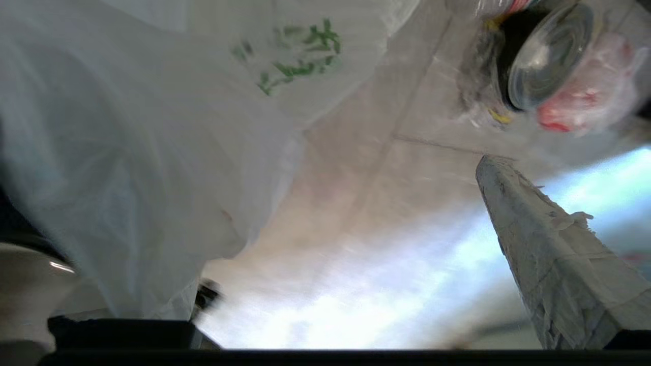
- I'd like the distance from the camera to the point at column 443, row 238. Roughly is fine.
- Somewhere near 36 inches.
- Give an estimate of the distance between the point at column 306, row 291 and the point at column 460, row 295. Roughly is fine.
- About 28 inches, straight-line.
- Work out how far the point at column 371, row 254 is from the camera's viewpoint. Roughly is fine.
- Looks like 33 inches.
